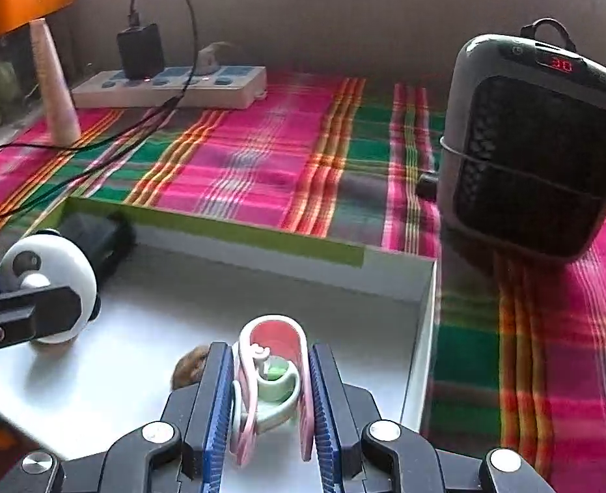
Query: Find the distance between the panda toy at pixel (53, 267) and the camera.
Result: 136 mm
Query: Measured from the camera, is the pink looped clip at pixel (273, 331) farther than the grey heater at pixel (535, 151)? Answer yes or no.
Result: No
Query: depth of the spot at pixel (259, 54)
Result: 517 mm
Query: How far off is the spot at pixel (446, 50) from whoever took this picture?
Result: 460 mm
